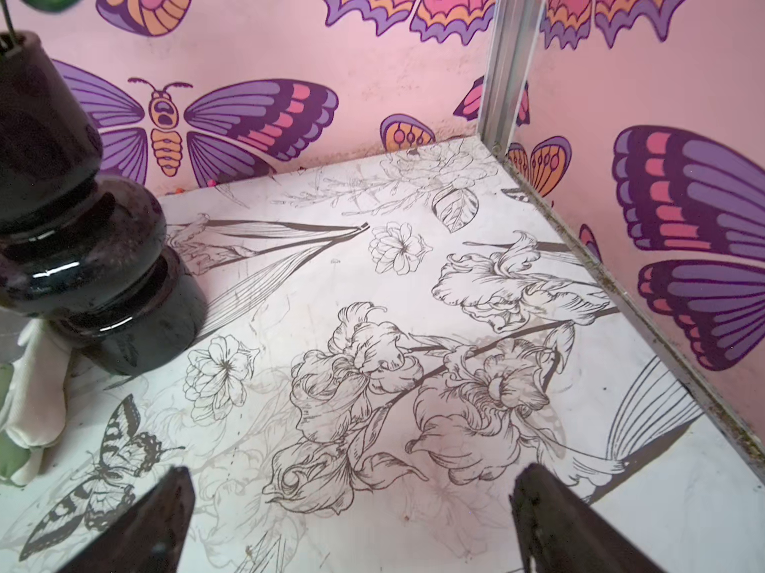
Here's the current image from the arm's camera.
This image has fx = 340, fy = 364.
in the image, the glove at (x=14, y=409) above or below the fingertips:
Above
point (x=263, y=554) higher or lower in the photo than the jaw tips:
Lower
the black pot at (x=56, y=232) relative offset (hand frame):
Left by 16.6 centimetres, up by 3.3 centimetres and forward by 11.5 centimetres
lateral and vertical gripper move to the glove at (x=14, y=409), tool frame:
Left by 18.8 centimetres and down by 4.7 centimetres
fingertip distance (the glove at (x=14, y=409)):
20.8 centimetres
